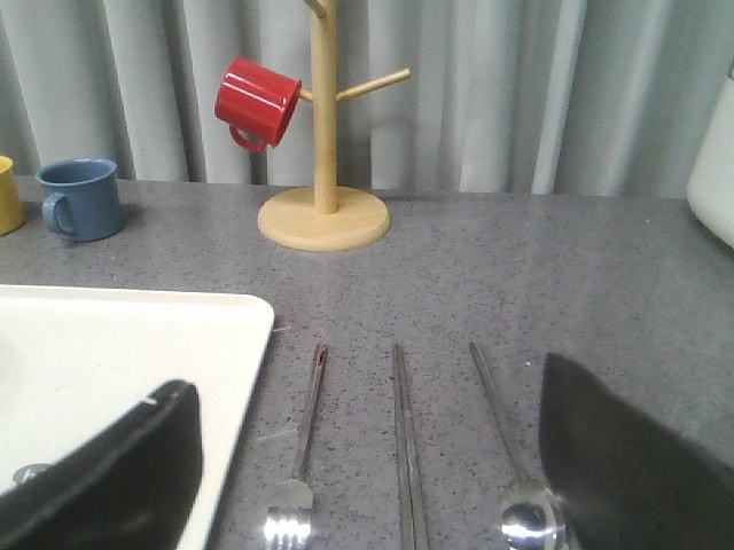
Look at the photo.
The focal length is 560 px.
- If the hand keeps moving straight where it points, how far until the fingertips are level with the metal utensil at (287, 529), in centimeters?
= 14.0
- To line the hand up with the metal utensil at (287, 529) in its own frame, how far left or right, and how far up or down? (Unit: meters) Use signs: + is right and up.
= [-0.046, -0.174]
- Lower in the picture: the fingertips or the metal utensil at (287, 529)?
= the metal utensil at (287, 529)
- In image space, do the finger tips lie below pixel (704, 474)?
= no
